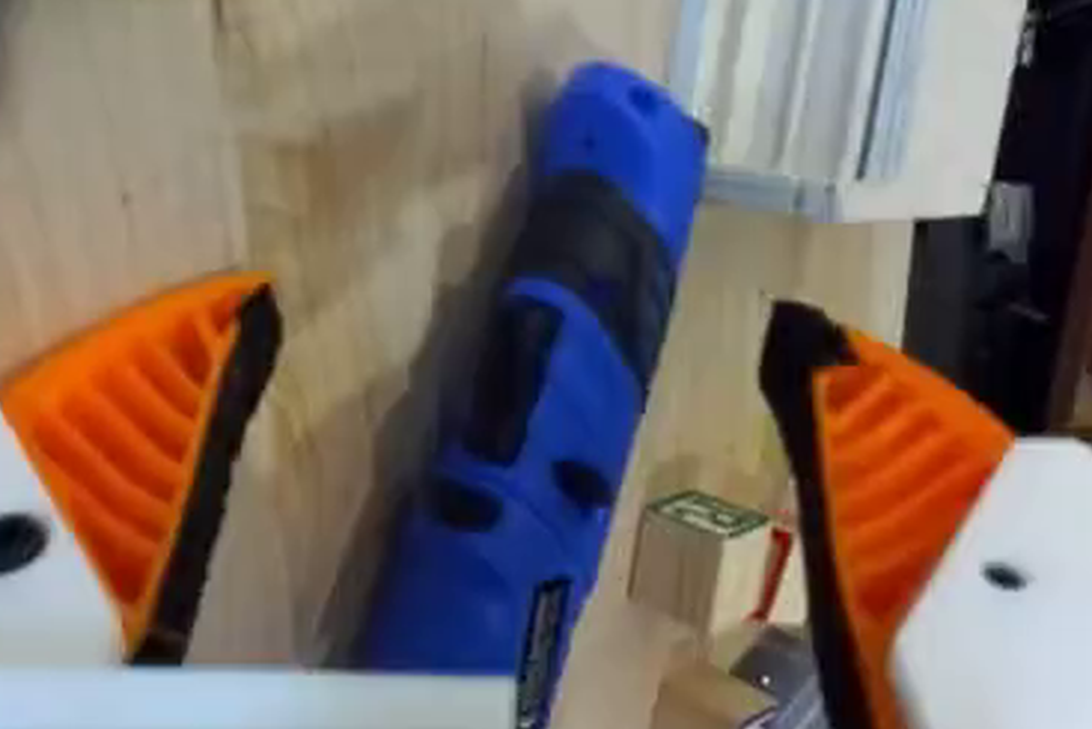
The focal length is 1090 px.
To fit around the light wooden block near (700,560), the fingers should spread 0.040m.
